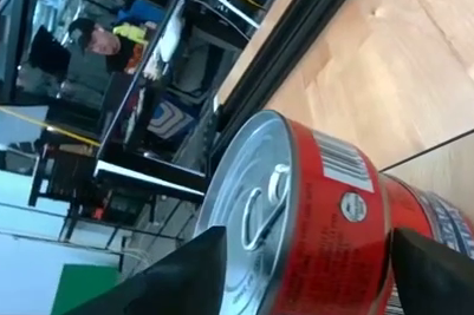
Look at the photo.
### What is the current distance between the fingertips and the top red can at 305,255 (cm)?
Around 1.5 cm

